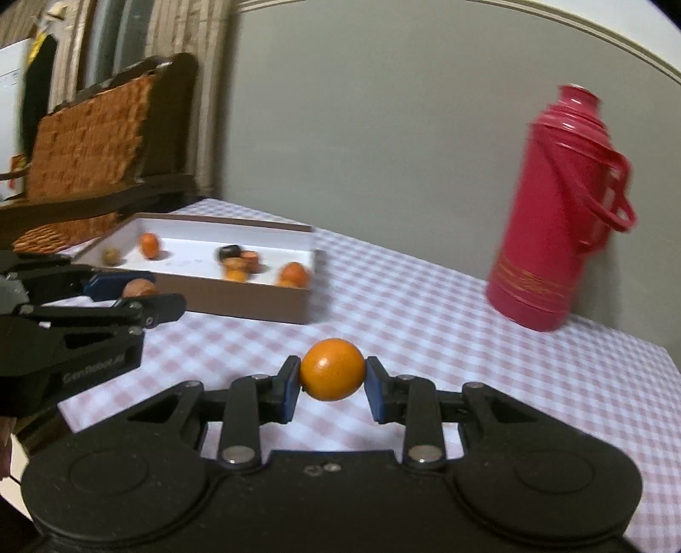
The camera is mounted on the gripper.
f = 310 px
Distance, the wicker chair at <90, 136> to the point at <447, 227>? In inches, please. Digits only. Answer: 43.9
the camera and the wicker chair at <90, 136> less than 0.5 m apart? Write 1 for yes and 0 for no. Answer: 0
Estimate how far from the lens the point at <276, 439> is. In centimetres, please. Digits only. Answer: 22.0
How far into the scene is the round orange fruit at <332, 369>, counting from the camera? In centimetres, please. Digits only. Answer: 13.1
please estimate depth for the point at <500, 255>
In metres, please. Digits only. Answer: 0.452
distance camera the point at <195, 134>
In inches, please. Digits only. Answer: 27.9
